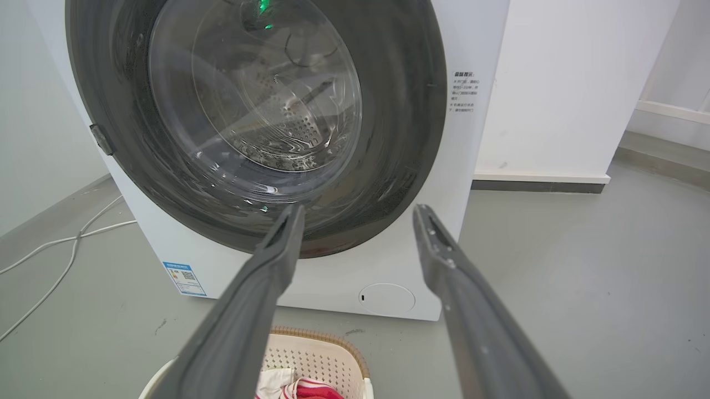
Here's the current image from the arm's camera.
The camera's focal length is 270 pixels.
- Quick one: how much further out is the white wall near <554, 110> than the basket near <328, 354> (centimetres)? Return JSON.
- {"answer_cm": 42}
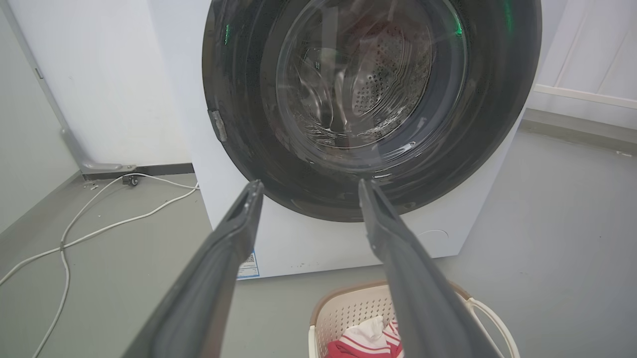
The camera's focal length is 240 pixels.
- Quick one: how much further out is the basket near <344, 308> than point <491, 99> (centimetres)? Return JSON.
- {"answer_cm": 8}
